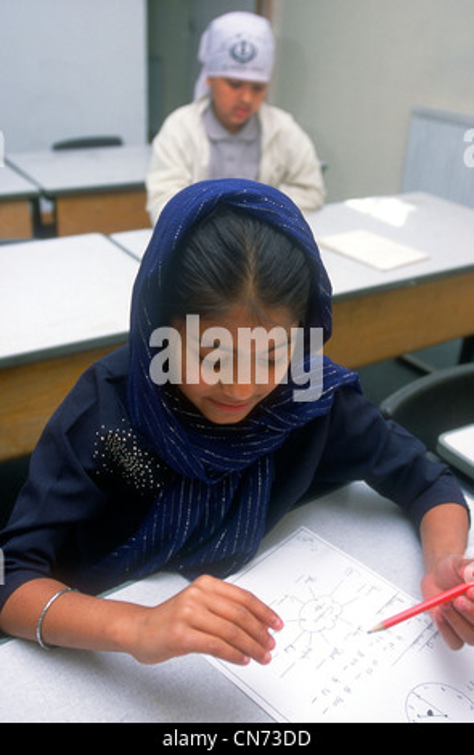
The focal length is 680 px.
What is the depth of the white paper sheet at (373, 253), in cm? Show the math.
Edge pixels: (319, 239), (427, 258)
True size ≈ 34.3 cm
Size in the image = √((427 - 319)² + (258 - 239)²) = 110 px
Distance from the camera = focal length × true size / size in the image = 680 × 34.3 / 110 = 212.0 cm
